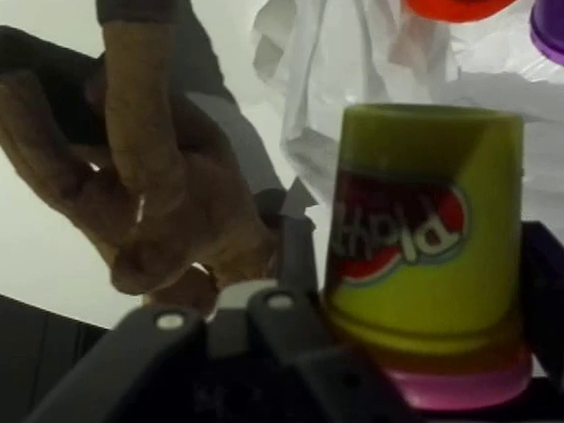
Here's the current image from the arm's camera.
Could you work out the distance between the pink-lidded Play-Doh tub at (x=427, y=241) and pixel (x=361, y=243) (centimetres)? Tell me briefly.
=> Approximately 1.3 cm.
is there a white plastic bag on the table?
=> Yes, there's a crumpled white plastic bag on the table.
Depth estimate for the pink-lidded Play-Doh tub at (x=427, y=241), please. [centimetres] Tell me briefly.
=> I'd say 13.4 cm.
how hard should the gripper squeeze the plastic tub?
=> gently but firmly, avoid denting it
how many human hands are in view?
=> one
